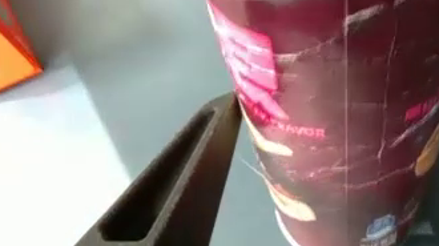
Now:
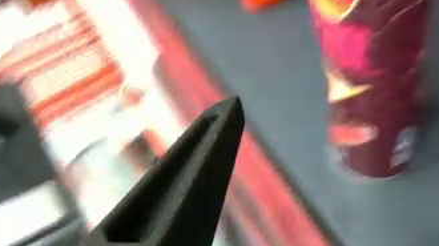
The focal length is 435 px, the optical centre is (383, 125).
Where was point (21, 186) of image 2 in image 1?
out of view
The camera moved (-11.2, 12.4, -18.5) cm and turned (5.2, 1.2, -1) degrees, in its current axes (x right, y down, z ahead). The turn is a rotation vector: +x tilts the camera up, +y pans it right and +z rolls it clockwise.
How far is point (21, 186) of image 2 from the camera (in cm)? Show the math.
Same point in image 1: out of view, so can't triangulate
Depth by eye ~ 42.5 cm
